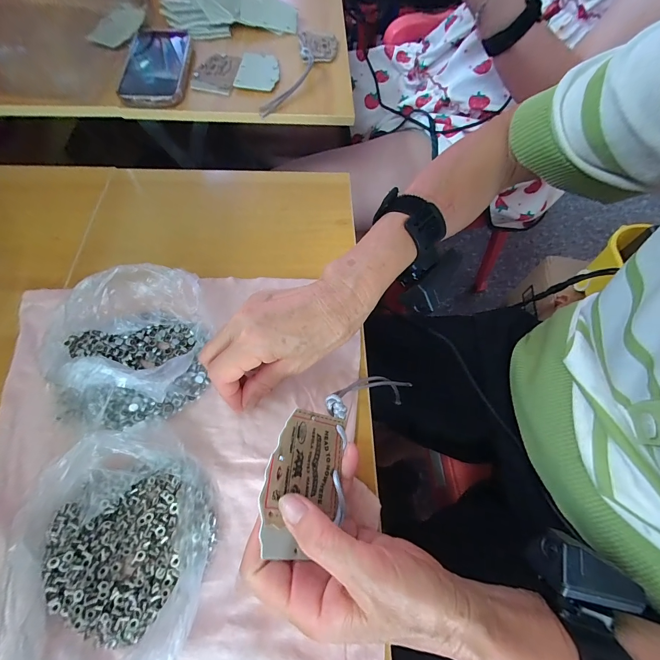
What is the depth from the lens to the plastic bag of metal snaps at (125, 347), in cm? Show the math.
Edges: (43, 339), (208, 338)
Physical size parallel to the image plane ~ 13.2 cm
Size in the image = sqrt((208 - 43)**2 + (339 - 338)**2) = 165 px
Focal length ~ 320 px
Depth = focal length * physical size / size in the image = 320 * 13.2 / 165 = 25.6 cm
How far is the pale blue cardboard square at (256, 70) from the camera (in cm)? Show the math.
Edges: (234, 79), (279, 78)
Physical size parallel to the image plane ~ 6.4 cm
Size in the image = sqrt((279 - 234)**2 + (79 - 78)**2) = 45 px
Depth = focal length * physical size / size in the image = 320 * 6.4 / 45 = 45.5 cm
